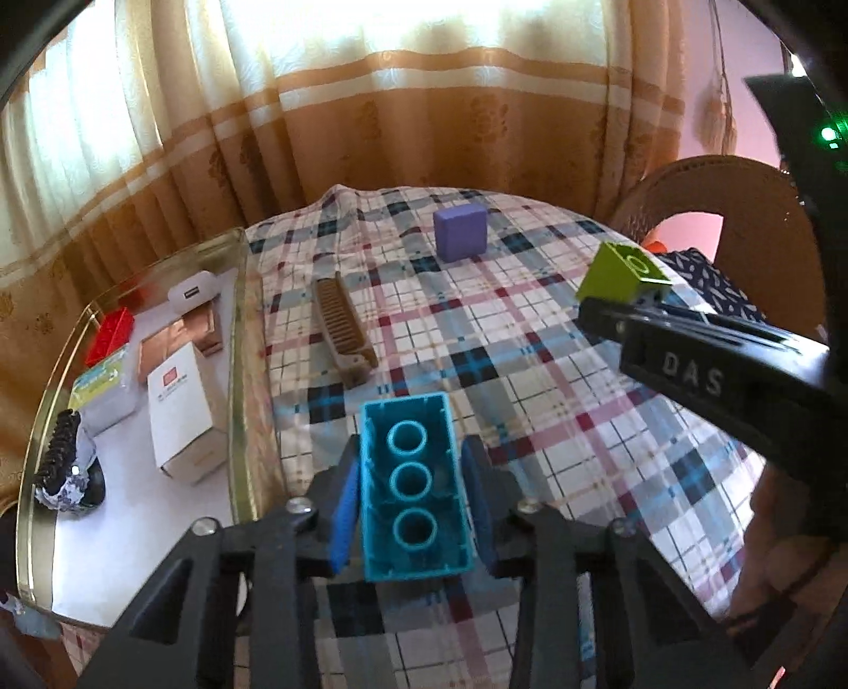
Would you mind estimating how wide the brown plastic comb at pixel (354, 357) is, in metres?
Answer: About 0.023m.
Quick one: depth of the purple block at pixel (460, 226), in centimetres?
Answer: About 22.4cm.
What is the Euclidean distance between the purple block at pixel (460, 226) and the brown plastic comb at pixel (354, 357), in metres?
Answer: About 0.130m.
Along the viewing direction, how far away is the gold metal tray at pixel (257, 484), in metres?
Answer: About 0.105m.
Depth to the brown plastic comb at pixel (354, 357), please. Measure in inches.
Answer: About 6.7in.
